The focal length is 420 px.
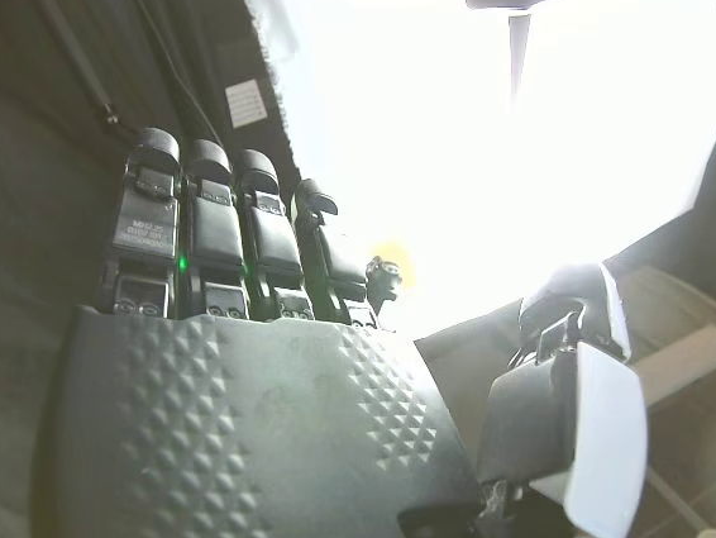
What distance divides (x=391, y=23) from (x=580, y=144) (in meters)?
0.391

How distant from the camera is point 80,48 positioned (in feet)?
1.778

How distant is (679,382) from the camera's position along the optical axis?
2.167 m

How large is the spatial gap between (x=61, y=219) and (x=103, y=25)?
26.9 cm

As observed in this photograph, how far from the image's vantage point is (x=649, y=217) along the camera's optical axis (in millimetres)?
876

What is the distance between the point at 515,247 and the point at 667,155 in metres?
0.330

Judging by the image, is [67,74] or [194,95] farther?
[194,95]

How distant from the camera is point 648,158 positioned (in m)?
0.775

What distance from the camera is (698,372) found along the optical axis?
2.198 metres

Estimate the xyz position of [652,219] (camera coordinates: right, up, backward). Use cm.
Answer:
(62.8, 10.6, -88.5)

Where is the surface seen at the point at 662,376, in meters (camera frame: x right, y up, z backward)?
(1.669, -0.586, -2.193)

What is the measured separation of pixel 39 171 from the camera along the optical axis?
1.664 ft

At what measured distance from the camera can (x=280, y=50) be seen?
52.1 cm

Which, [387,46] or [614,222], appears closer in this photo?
[387,46]

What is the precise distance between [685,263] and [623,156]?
1.685ft

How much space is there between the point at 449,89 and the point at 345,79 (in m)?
0.147

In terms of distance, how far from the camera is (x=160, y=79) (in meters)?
0.717

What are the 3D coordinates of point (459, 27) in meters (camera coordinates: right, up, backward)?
(0.129, 0.305, -0.552)

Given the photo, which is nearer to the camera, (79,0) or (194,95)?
(79,0)

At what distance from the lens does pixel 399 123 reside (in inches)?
23.83

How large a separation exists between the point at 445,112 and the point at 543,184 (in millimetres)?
247
